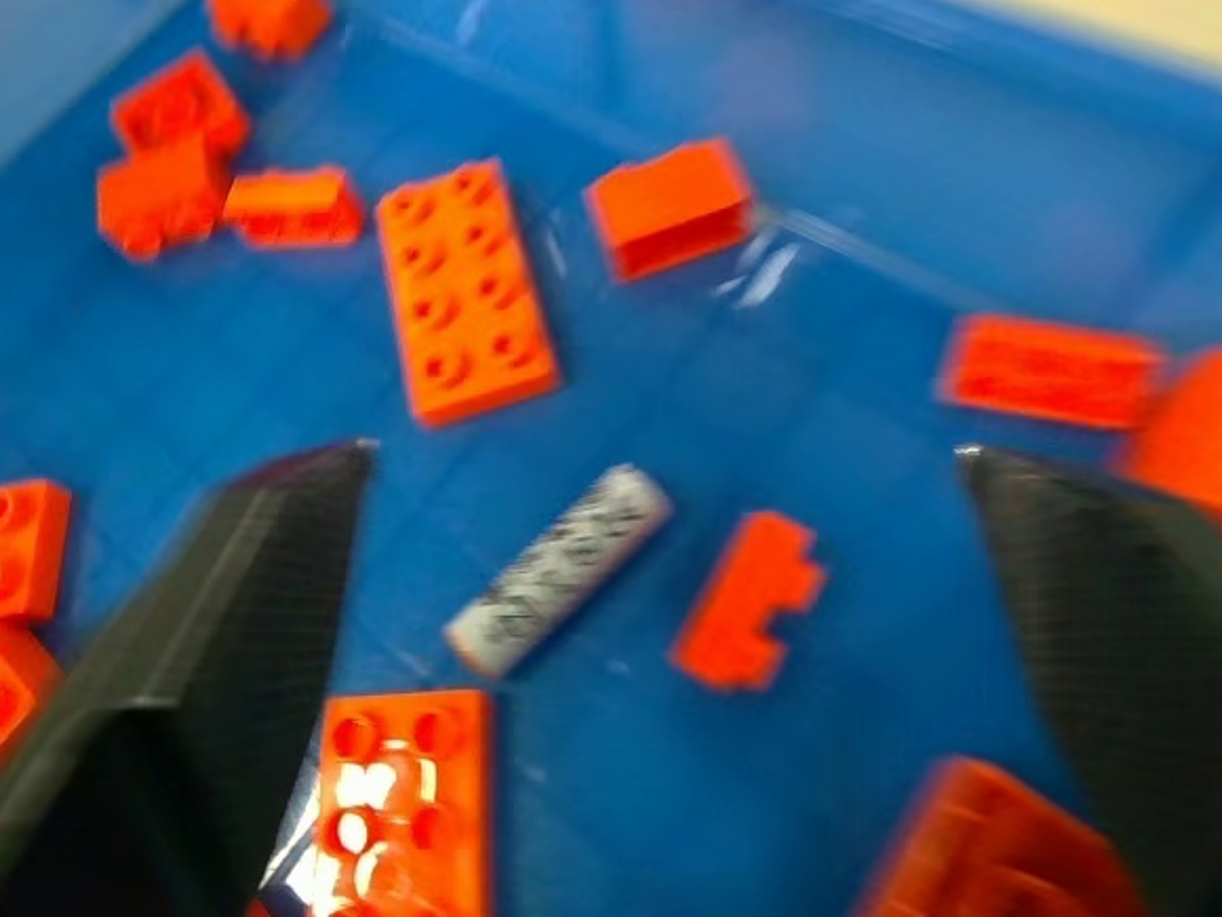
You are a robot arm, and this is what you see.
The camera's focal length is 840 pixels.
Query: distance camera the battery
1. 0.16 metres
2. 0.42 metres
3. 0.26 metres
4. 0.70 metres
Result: 1
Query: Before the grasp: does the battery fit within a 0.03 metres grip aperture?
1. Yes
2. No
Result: 1
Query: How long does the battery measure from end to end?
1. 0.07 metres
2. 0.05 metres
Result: 2
